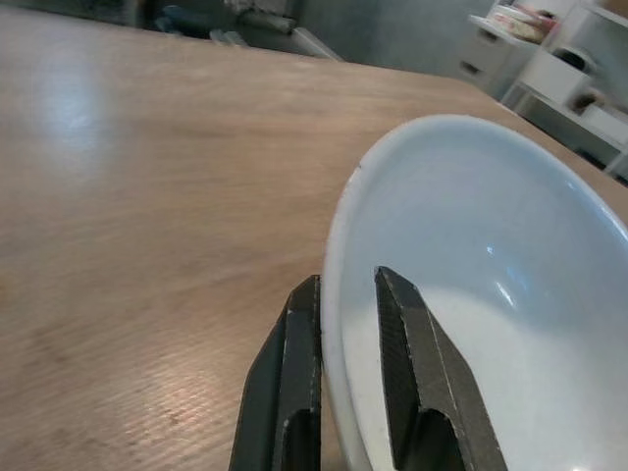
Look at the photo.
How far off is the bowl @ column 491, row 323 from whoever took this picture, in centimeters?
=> 15.3 cm
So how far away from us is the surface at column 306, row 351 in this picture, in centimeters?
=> 7.5 cm
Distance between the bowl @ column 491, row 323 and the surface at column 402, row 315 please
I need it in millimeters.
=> 88 mm
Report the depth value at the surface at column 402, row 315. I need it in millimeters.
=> 82 mm
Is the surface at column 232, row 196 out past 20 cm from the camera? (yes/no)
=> yes
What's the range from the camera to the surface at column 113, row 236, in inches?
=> 8.9 in
